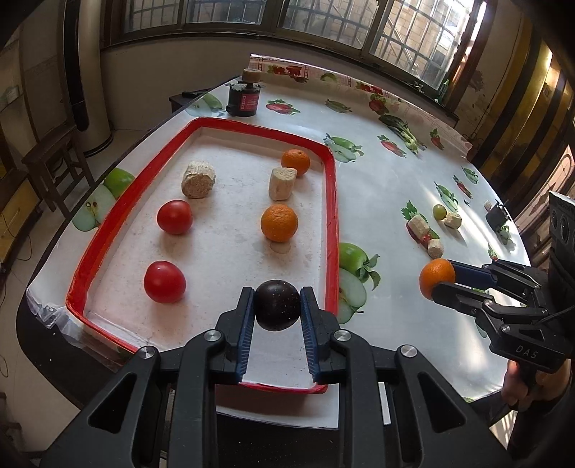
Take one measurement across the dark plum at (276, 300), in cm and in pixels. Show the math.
True size ≈ 2.9 cm
Endpoints: (276, 279), (278, 331)
Size in pixels = √((278 - 276)² + (331 - 279)²) = 52 px
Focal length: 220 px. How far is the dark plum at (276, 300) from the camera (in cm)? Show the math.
Depth = focal length × true size / size in pixels = 220 × 2.9 / 52 = 12.3 cm
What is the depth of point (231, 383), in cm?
6.7
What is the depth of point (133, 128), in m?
1.530
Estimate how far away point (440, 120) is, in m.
0.548
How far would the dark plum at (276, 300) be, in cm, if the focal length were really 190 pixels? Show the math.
Depth = focal length × true size / size in pixels = 190 × 2.9 / 52 = 10.6 cm
